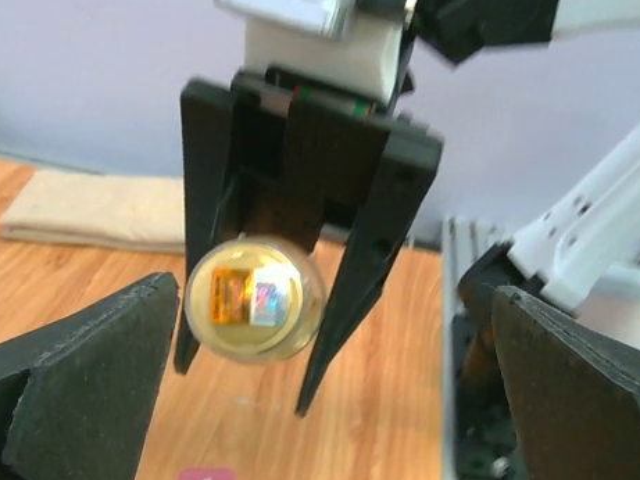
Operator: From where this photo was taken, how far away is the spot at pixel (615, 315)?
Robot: Around 65cm
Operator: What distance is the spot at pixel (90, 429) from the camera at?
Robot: Around 10cm
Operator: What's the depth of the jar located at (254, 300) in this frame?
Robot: Around 18cm
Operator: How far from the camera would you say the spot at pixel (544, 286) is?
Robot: Around 41cm
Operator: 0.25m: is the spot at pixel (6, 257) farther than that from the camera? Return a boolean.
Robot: True
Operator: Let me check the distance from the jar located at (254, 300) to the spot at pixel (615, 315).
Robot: Around 62cm
